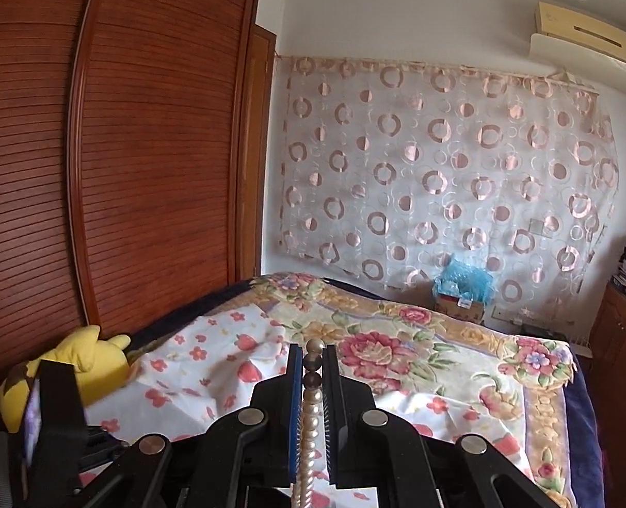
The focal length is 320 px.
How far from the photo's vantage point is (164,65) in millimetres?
845

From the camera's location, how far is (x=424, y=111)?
172.7cm

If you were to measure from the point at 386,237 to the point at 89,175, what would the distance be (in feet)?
5.69

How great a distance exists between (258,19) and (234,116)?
4.220 feet

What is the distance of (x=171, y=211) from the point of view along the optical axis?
3.455ft

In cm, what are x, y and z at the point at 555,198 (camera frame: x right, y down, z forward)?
(141.6, -35.6, 144.5)

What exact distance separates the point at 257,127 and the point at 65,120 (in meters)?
1.59

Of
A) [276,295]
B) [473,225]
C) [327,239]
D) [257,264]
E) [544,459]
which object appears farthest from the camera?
[257,264]

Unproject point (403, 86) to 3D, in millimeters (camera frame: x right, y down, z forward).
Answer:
(561, -1058, 1744)

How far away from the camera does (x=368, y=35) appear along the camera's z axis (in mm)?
1761

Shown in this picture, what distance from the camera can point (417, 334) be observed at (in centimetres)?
117.8

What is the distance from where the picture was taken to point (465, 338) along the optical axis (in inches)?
44.72

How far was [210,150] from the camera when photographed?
3.794 ft

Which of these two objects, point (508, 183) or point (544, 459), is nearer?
point (544, 459)

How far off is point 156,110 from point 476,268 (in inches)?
74.05

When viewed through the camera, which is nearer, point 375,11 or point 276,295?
point 276,295

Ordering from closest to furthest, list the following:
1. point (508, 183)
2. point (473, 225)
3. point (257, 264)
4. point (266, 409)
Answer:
1. point (266, 409)
2. point (508, 183)
3. point (473, 225)
4. point (257, 264)

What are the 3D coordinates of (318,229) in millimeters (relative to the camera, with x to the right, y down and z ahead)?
(40, -176, 2261)

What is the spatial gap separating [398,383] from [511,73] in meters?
1.83

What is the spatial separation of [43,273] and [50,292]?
0.07 m

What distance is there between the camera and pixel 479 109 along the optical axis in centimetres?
156.6

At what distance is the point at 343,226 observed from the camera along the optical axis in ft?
7.11

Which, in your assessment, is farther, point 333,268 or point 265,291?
point 333,268
